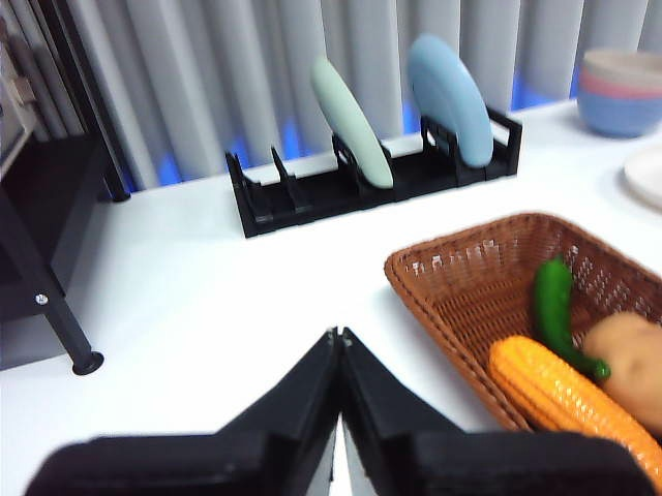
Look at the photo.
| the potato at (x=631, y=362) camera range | 313 millimeters |
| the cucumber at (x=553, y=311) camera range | 401 millimeters |
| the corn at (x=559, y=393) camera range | 306 millimeters |
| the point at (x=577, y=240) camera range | 450 millimeters |
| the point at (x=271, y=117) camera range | 788 millimeters |
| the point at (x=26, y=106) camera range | 628 millimeters |
